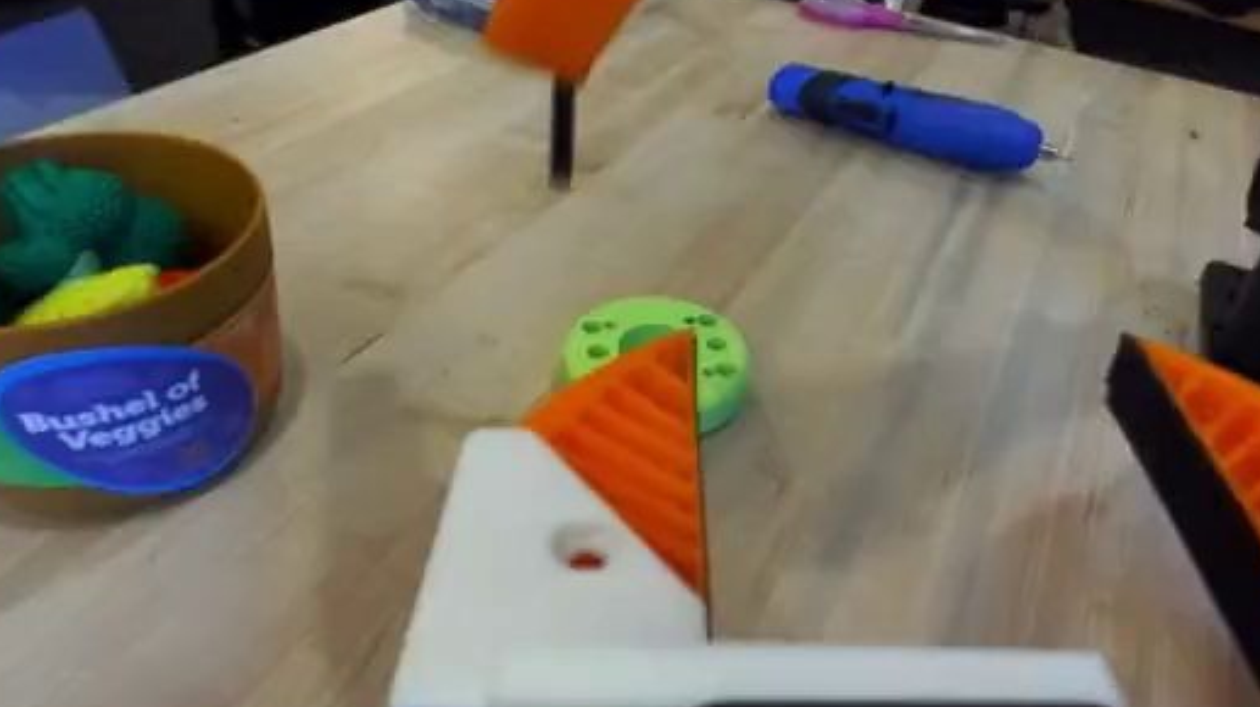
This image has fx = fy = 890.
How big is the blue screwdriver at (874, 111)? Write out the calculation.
Actual size ≈ 23.4 cm
Opposite edges: (771, 88), (1061, 155)
Size in pixels = √((1061 − 771)² + (155 − 88)²) = 298 px
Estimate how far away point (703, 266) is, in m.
0.514
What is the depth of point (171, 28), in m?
2.831
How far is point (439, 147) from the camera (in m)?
0.598
